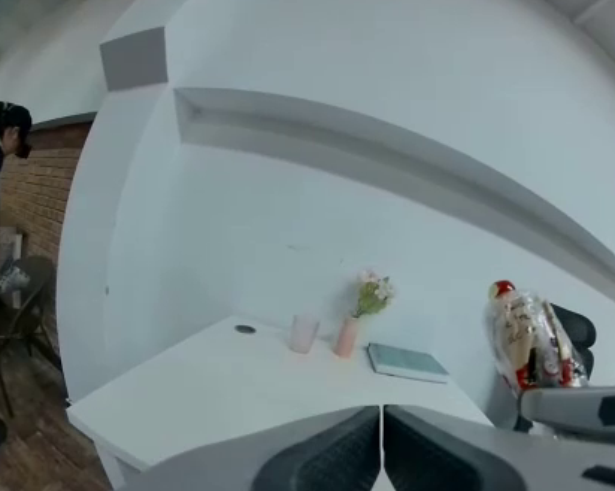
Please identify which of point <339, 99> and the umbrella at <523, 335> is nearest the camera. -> The umbrella at <523, 335> is closer to the camera.
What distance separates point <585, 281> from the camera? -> About 54.4 centimetres from the camera.
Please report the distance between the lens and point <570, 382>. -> Approximately 6.9 centimetres.
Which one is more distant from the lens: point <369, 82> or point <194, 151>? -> Point <194, 151> is farther.
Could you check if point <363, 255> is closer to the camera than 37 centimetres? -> no
